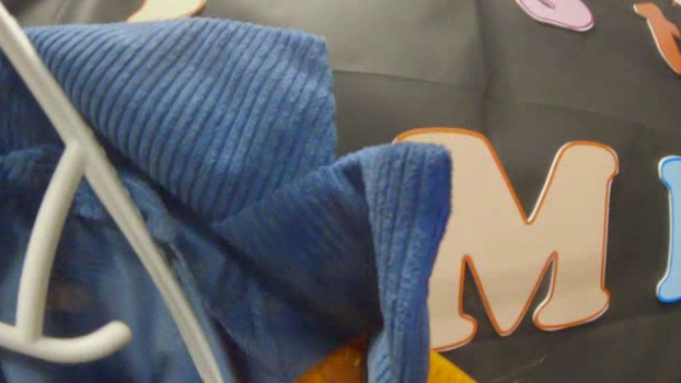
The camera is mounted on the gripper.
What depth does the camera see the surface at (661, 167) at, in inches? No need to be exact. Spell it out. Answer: Sixteen inches.
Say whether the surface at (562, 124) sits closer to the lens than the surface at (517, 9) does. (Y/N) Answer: Y.
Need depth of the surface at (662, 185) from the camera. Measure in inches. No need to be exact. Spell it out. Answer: Sixteen inches.
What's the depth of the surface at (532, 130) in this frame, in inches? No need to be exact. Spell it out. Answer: Sixteen inches.
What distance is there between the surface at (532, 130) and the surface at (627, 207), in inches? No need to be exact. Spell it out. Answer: Eight inches.
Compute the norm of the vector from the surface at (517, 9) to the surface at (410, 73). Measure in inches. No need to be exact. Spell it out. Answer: Twelve inches.
